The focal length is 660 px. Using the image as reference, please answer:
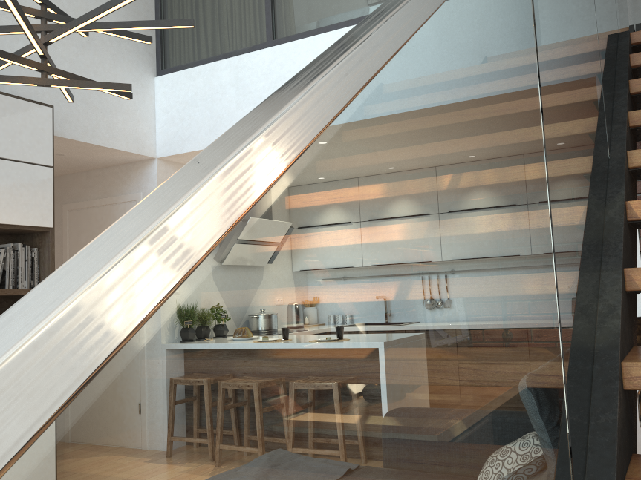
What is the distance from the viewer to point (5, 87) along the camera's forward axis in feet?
14.3

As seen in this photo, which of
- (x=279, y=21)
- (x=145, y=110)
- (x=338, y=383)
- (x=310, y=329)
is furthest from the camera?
(x=145, y=110)

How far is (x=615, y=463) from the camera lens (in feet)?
3.31

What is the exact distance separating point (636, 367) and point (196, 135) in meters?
4.58

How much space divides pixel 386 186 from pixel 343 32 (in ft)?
14.9

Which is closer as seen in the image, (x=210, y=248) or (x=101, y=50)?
(x=210, y=248)

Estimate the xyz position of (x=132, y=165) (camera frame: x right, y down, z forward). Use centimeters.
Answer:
(-162, -65, 568)

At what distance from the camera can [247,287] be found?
0.28 metres

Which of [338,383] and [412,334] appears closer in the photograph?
[338,383]

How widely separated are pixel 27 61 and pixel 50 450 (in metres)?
2.41

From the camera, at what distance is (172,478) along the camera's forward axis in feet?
0.77

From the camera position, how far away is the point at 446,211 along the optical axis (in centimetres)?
53

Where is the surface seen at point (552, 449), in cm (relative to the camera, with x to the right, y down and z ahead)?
(29, 26, 81)

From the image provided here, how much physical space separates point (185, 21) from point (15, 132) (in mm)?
2108

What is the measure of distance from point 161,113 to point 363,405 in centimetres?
548

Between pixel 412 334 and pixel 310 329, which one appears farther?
pixel 412 334

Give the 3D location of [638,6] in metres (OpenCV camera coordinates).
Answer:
(3.68, -2.71, 7.52)

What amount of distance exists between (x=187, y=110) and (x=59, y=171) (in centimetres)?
142

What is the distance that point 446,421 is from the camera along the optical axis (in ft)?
1.59

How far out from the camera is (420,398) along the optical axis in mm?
444

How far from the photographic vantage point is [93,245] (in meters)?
0.23

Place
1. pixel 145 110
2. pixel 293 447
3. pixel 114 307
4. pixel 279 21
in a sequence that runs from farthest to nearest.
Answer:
pixel 145 110
pixel 279 21
pixel 293 447
pixel 114 307

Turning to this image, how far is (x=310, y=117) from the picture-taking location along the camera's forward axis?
0.33 m
